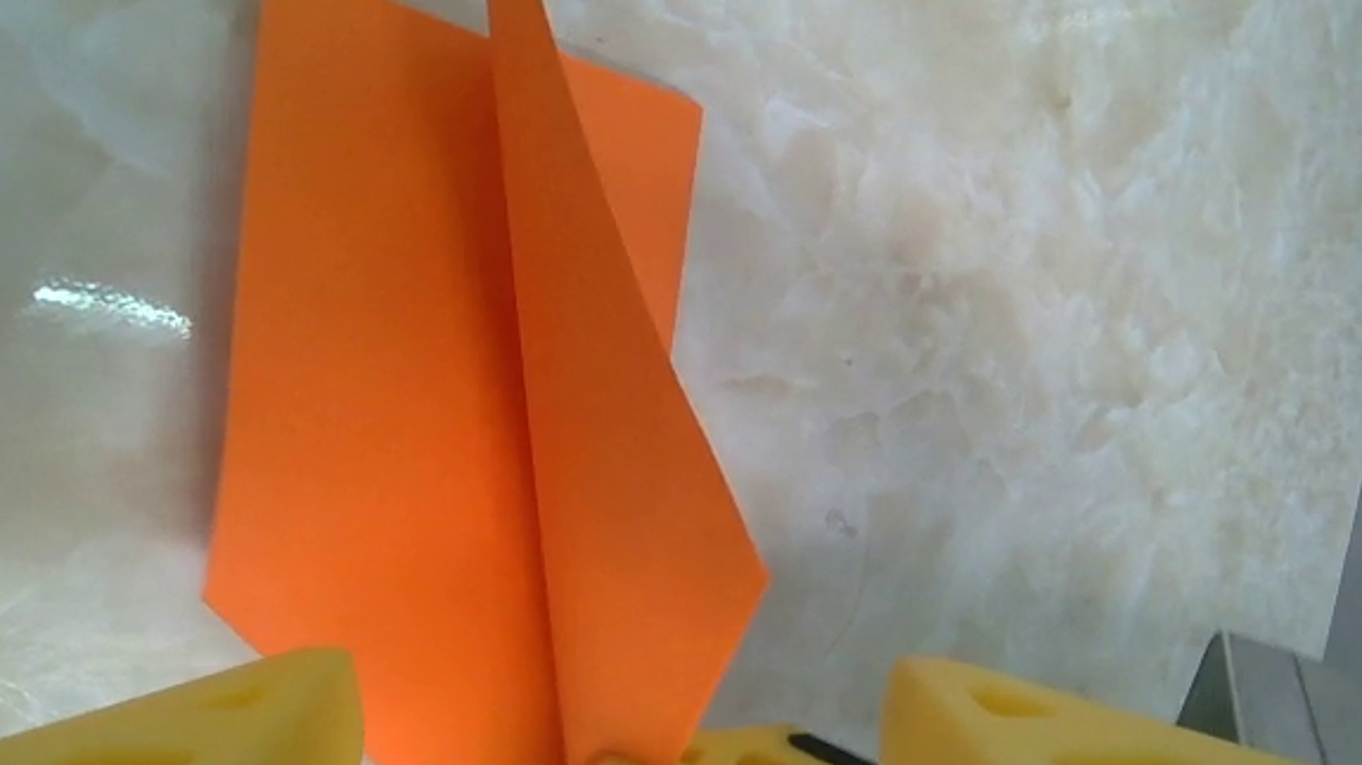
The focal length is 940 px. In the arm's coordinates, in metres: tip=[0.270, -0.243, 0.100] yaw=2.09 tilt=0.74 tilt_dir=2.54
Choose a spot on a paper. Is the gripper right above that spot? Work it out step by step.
Paper: at (418, 470)
Going straight down, the gripper lands at: (306, 498)
Gap right in the image: about 0.021 m
Gap up in the image: about 0.002 m
Image right, in the arm's axes = (cos(yaw), sin(yaw)) = (cos(2.09), sin(2.09)) = (-0.496, 0.868)
Image up, in the arm's axes = (-sin(yaw), cos(yaw)) = (-0.868, -0.496)
Move = gap right * image right + gap up * image up = 0.021 * (-0.496, 0.868) + 0.002 * (-0.868, -0.496) = (-0.012, 0.017) m
New position = tip + move = (0.270, -0.243) + (-0.012, 0.017) = (0.258, -0.226) m
Distance to move = sqrt((-0.012)^2 + 0.017^2) = 0.021 m
Lined up (within 0.02 m)? 0.021 >= 0.02, so no
